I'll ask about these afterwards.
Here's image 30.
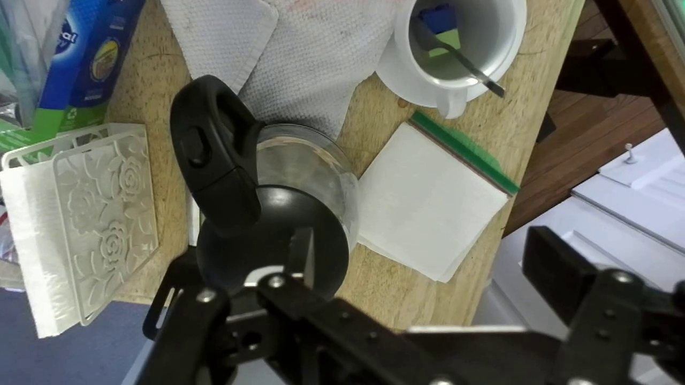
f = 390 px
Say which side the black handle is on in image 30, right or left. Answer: left
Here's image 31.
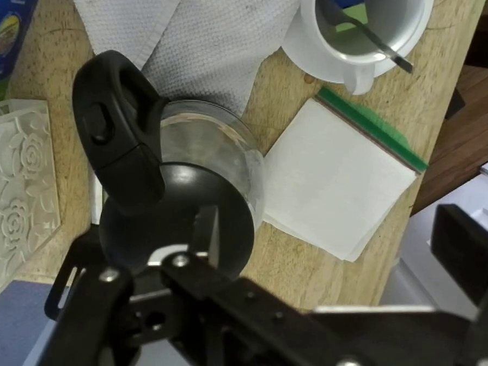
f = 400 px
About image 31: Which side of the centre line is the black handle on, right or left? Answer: left
